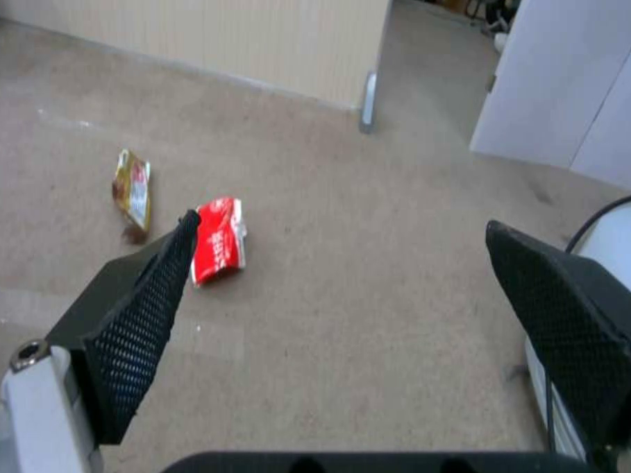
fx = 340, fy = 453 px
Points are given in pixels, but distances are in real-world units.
Q: Please determine how far apart the spot at (x=51, y=315) and the spot at (x=309, y=48) are.
A: 91.2 cm
Q: distance camera the spot at (x=309, y=48)
A: 111.6 cm
Q: nearer the camera? the spot at (x=141, y=318) or the spot at (x=535, y=103)
A: the spot at (x=141, y=318)
Q: Which sits further from the lens, the spot at (x=51, y=315) or the spot at (x=458, y=110)?
A: the spot at (x=458, y=110)
Q: what depth is the spot at (x=153, y=43) at
A: 112.3 cm
Q: Compute the depth of the spot at (x=21, y=373) in camera coordinates.
A: 6.6 cm
Q: Checking: how far is the spot at (x=153, y=43) from the spot at (x=458, y=110)?
A: 119.8 cm
